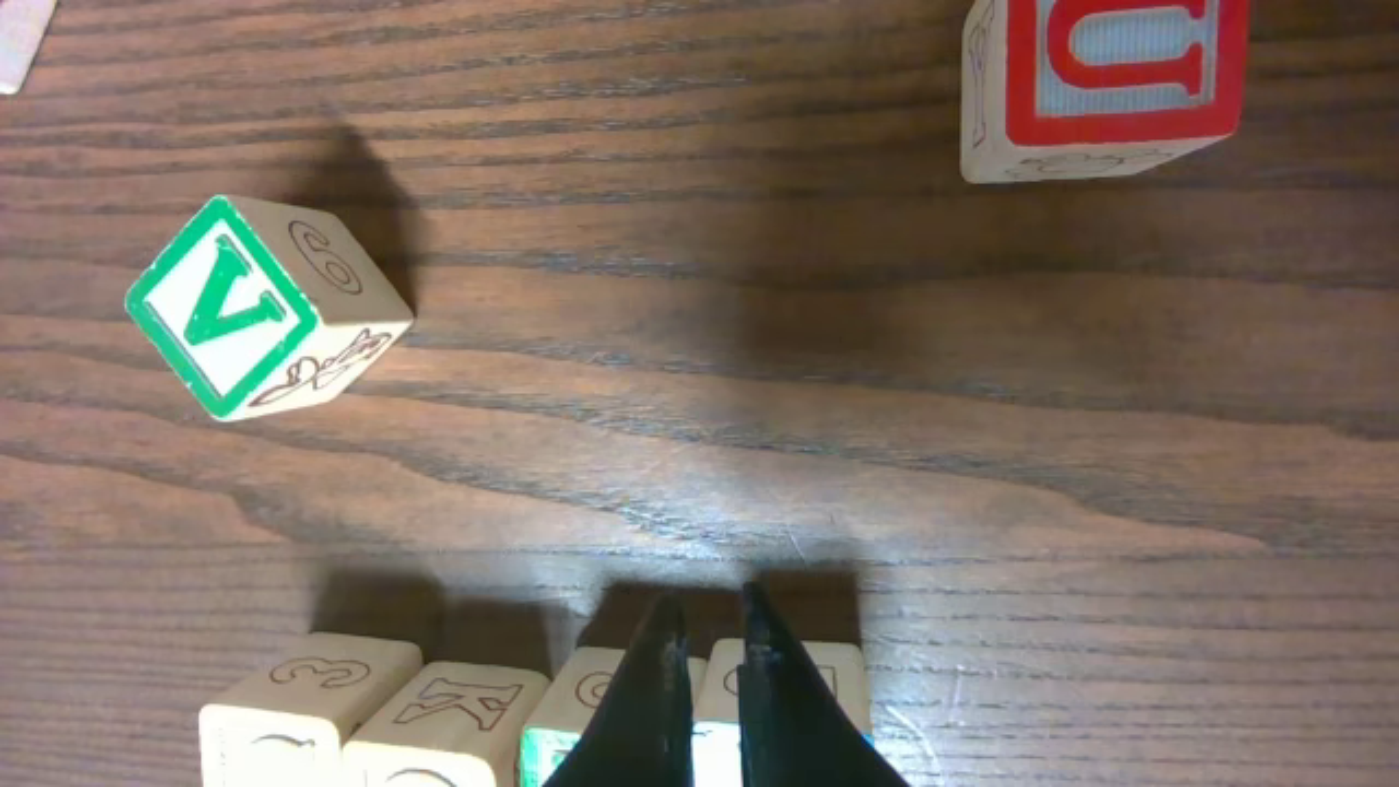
the block at (265, 304) width (real) (centimetres) = 4
the block at (265, 304) observed depth (centimetres) = 12
